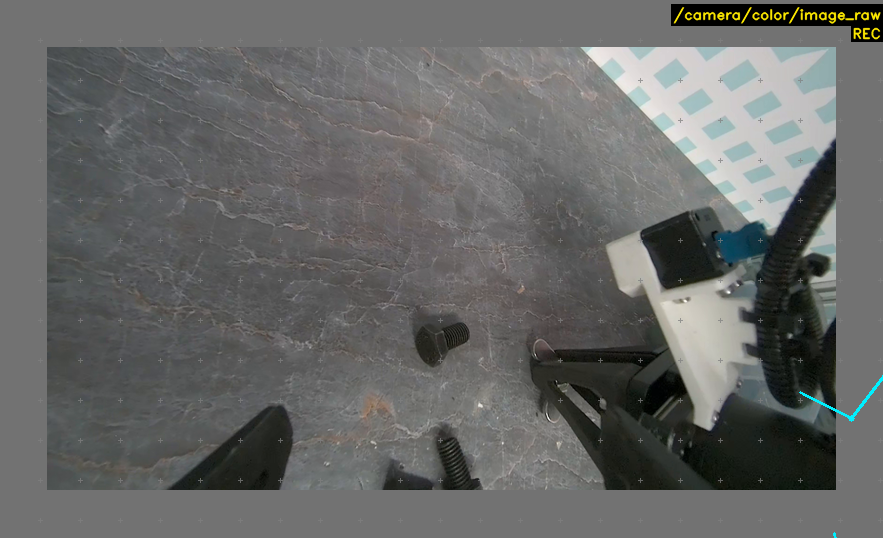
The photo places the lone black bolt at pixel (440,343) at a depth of 0.190 m.
